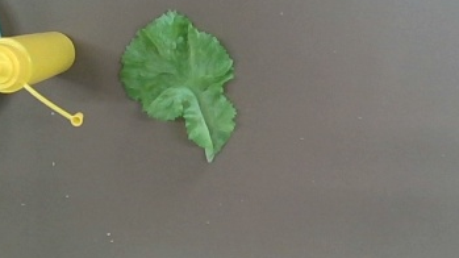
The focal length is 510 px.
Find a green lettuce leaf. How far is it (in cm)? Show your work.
Pixel: (175, 66)
Opposite edges: (133, 40), (234, 116)
Size in the image = √((234 − 133)² + (116 − 40)²) = 126 px
Physical size ≈ 14.2 cm
Depth = focal length × physical size / size in the image = 510 × 14.2 / 126 = 57.5 cm
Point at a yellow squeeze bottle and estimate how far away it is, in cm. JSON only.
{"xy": [12, 63], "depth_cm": 42.8}
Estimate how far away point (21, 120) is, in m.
0.59
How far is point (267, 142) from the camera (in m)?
0.59
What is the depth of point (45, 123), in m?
0.59
